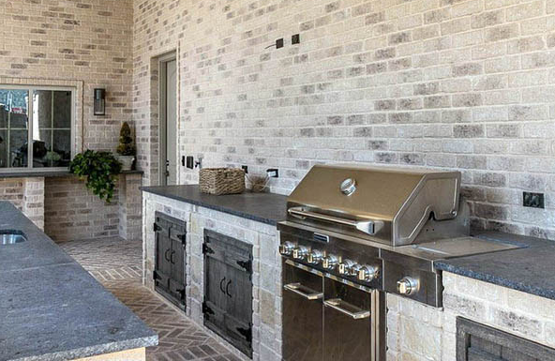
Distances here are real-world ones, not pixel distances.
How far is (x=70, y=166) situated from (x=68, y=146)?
473 mm

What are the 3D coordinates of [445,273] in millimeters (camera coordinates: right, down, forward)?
(654, 361, 2287)

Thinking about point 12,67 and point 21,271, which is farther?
point 12,67

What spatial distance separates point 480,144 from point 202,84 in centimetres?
376

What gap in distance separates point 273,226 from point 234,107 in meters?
2.34

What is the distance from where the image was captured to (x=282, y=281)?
11.0 feet

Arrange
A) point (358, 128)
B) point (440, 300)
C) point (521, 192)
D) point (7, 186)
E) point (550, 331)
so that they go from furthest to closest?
point (7, 186) > point (358, 128) > point (521, 192) > point (440, 300) > point (550, 331)

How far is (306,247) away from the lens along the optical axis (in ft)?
9.98

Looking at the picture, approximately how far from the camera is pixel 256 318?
146 inches

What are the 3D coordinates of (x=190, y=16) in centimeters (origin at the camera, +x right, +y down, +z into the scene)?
(-96, -180, 653)

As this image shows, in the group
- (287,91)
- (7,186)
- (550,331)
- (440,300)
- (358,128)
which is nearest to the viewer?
(550,331)

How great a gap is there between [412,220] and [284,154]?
2.24 m

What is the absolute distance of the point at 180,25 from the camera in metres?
6.81

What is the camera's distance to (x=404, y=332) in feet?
8.13

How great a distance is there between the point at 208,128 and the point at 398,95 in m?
2.92

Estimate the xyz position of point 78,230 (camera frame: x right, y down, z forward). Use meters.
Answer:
(-2.83, 0.71, 8.32)

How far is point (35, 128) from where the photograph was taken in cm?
810

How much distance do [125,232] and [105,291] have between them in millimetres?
6706

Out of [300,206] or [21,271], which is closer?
[21,271]

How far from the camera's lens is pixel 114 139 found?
846cm

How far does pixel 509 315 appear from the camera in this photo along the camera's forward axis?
2.03 metres

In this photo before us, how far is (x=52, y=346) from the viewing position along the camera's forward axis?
1.42 m

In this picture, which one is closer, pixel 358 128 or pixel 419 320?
pixel 419 320
